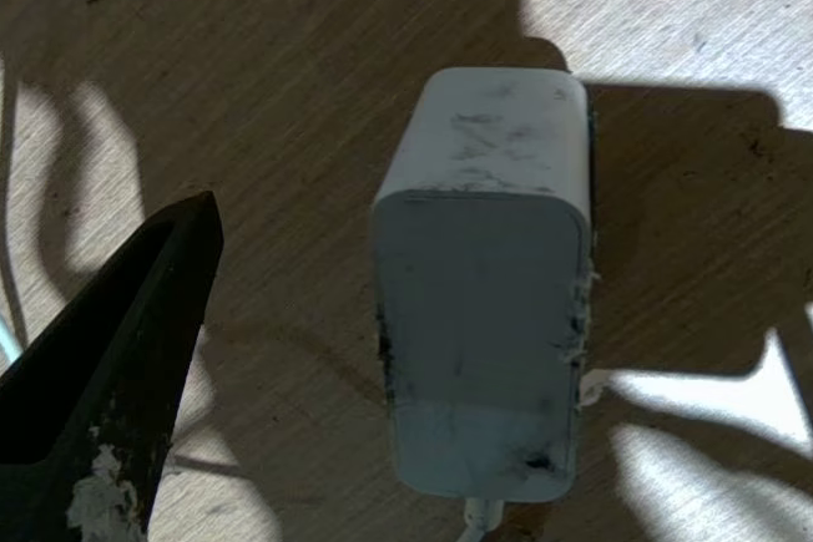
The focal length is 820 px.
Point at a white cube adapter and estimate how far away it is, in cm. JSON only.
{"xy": [483, 300], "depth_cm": 10.0}
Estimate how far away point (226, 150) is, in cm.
15.7
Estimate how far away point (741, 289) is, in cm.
15.2
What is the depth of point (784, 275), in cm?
15.0
